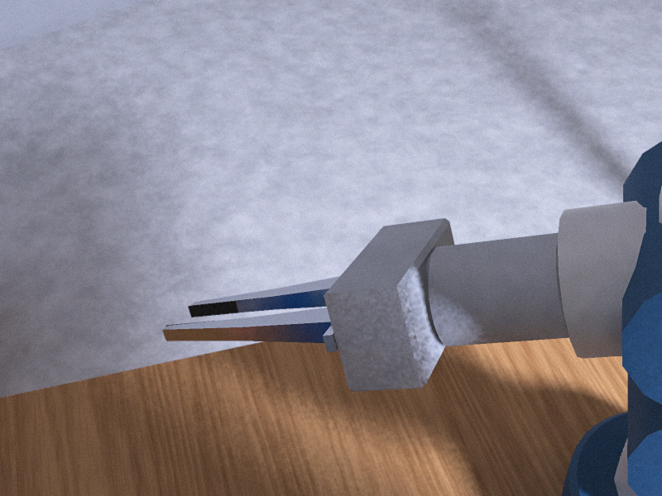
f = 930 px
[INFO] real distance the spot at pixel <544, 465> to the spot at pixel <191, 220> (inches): 63.3
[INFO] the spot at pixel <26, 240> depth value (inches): 81.6
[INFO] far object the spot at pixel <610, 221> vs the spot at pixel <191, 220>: spot at pixel <191, 220>
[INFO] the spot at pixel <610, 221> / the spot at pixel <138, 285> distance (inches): 64.6
